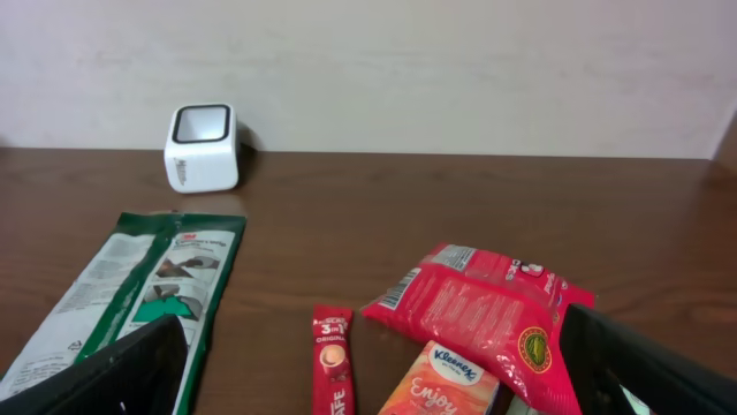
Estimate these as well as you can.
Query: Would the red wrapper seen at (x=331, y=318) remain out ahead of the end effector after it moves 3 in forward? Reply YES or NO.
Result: YES
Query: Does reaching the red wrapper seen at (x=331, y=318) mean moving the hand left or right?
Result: Left, judging by the image.
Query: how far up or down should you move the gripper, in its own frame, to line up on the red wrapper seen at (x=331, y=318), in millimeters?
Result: The TCP, moving up or down in the gripper's own frame to center on the red wrapper seen at (x=331, y=318), needs to go 135 mm down.
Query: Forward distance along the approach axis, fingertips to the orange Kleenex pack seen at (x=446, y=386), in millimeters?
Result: 92 mm more.
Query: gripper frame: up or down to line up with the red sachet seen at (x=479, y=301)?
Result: To aim directly at the red sachet seen at (x=479, y=301), the end effector must shift, in its own frame, down.
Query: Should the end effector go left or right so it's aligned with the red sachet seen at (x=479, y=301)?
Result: It's right for the red sachet seen at (x=479, y=301).
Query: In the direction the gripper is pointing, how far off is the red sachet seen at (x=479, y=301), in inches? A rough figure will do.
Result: Approximately 6 in.
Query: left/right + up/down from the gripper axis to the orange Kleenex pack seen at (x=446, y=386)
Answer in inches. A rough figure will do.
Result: The sideways and vertical offset from the gripper's axis to the orange Kleenex pack seen at (x=446, y=386) is 2 in right and 5 in down.
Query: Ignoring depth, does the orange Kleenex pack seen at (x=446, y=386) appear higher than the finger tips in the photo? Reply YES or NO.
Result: NO.
